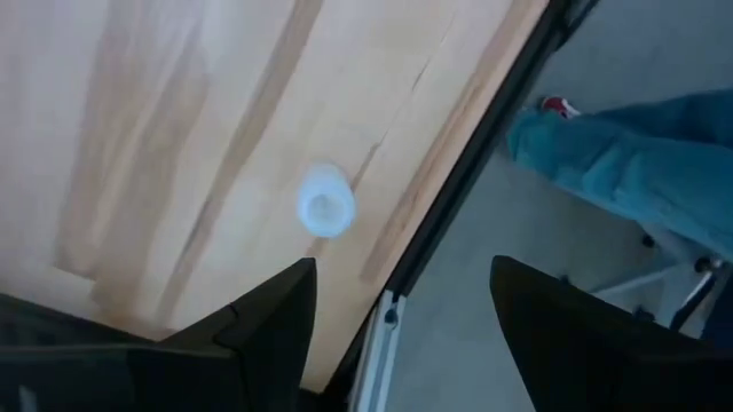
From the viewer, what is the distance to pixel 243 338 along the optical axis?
0.062 metres

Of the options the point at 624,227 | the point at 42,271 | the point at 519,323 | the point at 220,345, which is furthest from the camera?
the point at 624,227

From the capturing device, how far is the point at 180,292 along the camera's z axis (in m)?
0.269

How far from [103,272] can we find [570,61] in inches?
49.18

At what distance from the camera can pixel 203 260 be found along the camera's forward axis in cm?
26.4

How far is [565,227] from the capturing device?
4.110 feet

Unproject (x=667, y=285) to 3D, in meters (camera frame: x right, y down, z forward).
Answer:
(1.103, 0.280, 1.361)

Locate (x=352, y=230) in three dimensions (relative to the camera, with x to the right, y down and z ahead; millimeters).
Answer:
(-13, 15, 274)

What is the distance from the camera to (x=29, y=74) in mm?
214

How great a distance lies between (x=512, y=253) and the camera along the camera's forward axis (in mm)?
1254

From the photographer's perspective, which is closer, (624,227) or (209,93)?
(209,93)

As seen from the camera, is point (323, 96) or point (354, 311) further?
point (354, 311)

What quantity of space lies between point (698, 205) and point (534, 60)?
0.568 m

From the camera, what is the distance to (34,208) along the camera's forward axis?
0.777 ft

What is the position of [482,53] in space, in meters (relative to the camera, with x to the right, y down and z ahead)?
(0.076, -0.106, 0.249)

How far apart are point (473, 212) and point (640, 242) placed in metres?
0.667

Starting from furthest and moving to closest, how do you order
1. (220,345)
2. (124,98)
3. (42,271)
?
(42,271)
(124,98)
(220,345)

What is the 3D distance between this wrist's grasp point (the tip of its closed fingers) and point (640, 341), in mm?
61

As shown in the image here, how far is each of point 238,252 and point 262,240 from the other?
0.019 metres

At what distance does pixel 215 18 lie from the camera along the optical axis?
22.0 cm

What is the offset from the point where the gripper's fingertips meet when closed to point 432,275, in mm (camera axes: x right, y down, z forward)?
(197, 197, 1122)

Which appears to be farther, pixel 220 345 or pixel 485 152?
pixel 485 152

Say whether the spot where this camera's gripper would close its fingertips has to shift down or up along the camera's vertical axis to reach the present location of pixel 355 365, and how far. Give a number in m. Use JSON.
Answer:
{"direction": "down", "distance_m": 0.105}

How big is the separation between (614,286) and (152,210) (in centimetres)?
142.8

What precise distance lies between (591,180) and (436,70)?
2.401 feet

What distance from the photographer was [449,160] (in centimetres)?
26.8

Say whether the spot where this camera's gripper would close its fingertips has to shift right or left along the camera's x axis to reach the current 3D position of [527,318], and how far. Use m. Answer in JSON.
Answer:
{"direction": "right", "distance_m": 0.026}
